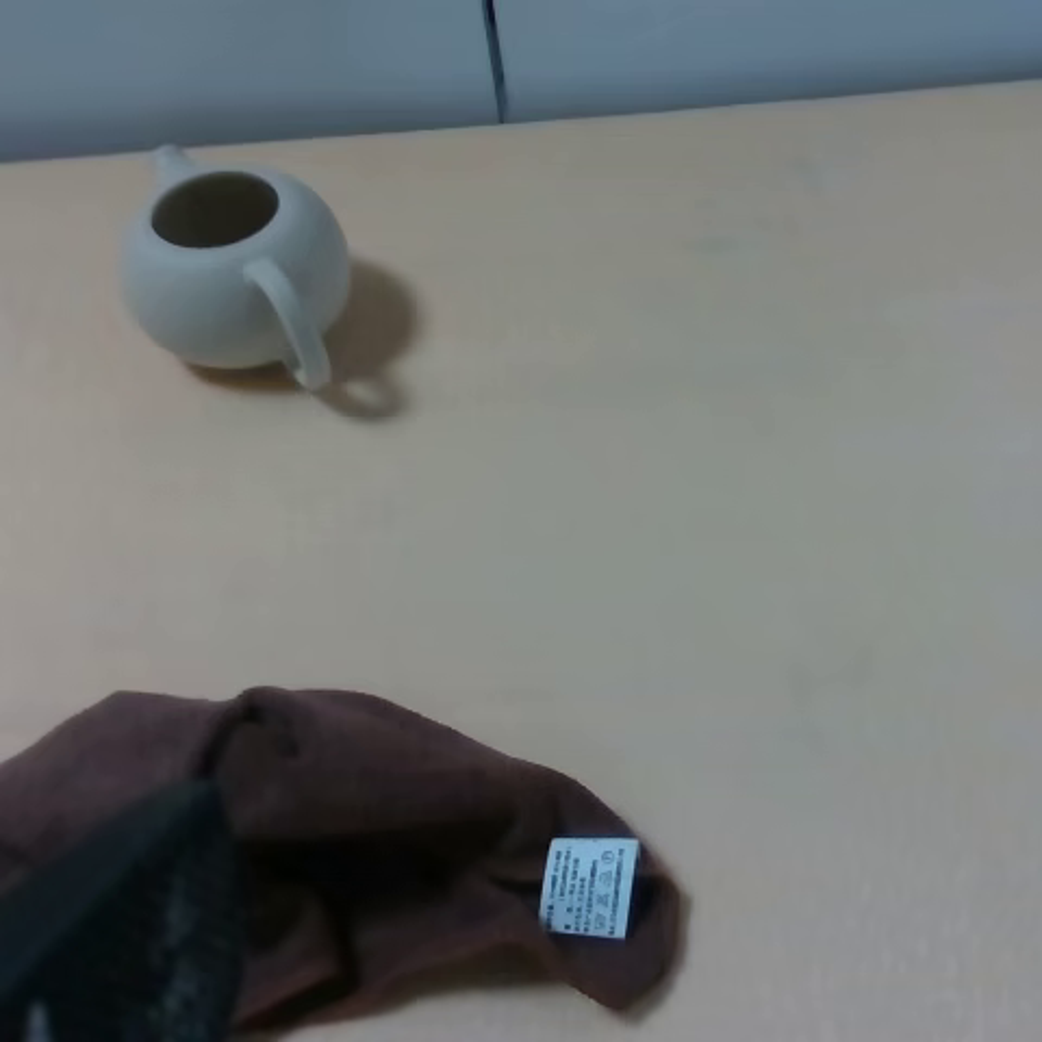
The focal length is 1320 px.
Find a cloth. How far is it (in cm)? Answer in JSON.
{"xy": [359, 849], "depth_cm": 37.1}
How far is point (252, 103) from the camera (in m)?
0.655
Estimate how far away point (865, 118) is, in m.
0.655
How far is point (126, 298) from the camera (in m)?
0.517
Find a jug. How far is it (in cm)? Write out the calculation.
Pixel: (229, 261)
Opposite edges: (213, 368), (263, 170)
Apparent span = sqrt((263 - 213)**2 + (368 - 170)**2) = 204 px
Physical span ~ 8.2 cm
Depth = focal length * physical span / apparent span = 1320 * 8.2 / 204 = 53.1 cm
